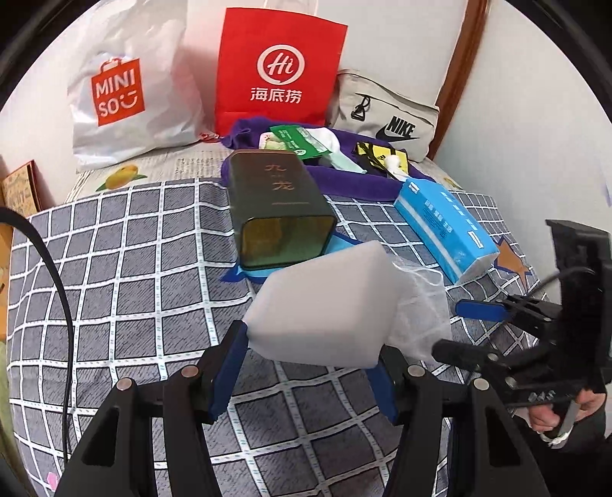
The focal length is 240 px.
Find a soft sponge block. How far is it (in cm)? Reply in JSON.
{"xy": [325, 306], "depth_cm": 9.0}
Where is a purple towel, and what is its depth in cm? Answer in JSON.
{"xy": [344, 183], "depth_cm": 30.1}
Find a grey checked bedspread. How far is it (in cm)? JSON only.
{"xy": [145, 290], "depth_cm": 16.9}
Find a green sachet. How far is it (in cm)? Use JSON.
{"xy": [294, 141], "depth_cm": 32.2}
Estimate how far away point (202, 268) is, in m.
0.193
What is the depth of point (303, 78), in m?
0.338
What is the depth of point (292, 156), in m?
0.238
